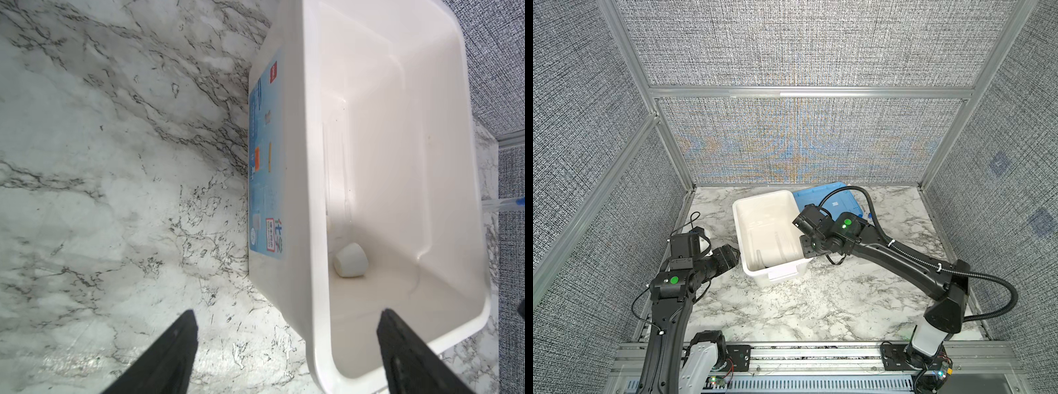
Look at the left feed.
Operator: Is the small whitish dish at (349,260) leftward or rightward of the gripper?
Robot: Right
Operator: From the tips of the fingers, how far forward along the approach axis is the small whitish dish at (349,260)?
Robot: 20 centimetres
